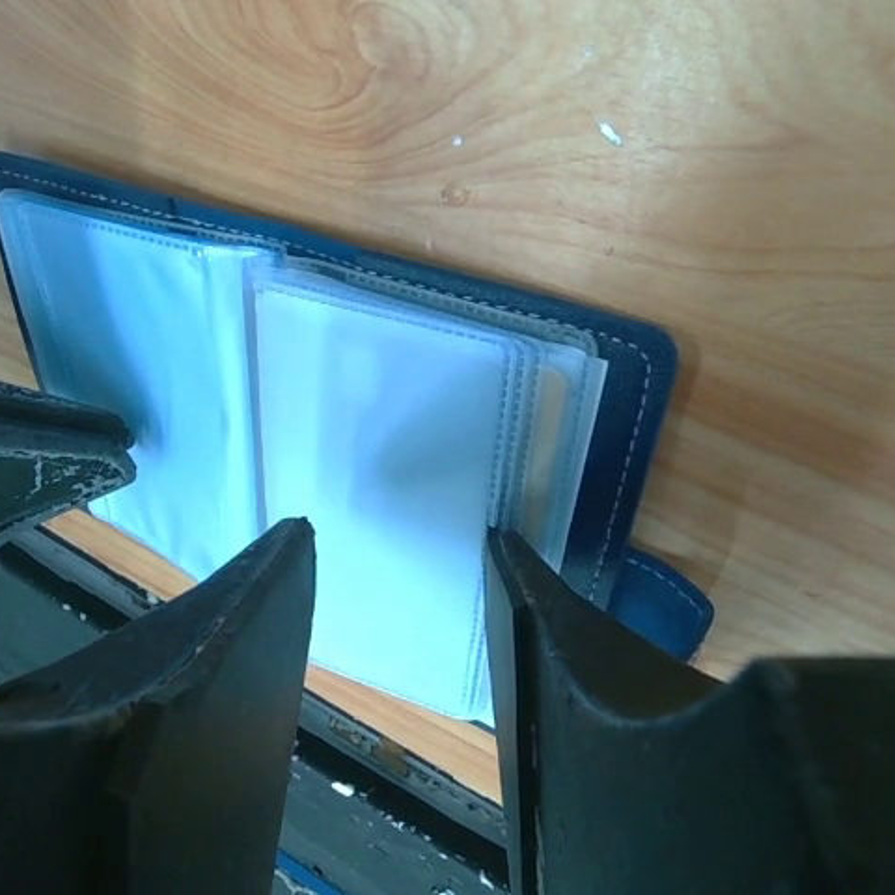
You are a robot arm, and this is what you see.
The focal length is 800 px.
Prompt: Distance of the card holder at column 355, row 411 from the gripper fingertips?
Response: roughly 1.0 inches

